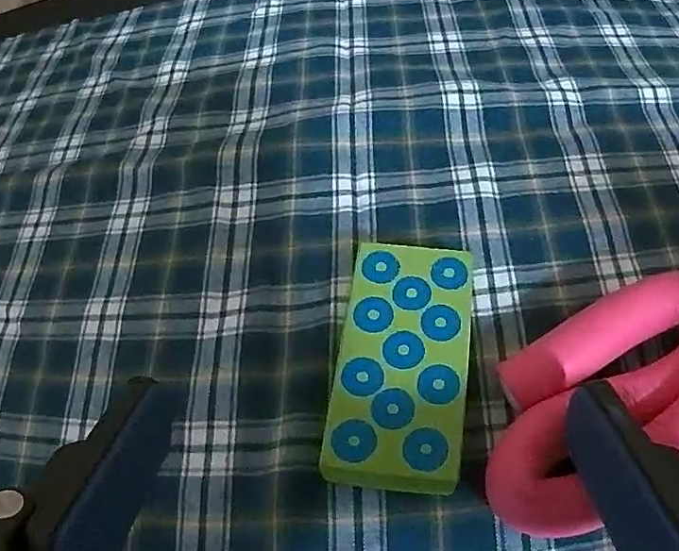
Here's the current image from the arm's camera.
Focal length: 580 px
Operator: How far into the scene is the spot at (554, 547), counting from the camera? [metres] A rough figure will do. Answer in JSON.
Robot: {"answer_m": 0.12}
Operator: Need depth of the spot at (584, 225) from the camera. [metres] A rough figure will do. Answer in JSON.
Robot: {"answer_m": 0.16}
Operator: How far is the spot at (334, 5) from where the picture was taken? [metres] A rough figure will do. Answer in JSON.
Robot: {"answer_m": 0.24}
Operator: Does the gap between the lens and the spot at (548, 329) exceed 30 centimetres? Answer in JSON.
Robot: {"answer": false}
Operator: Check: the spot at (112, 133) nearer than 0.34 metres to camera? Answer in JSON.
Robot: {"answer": true}
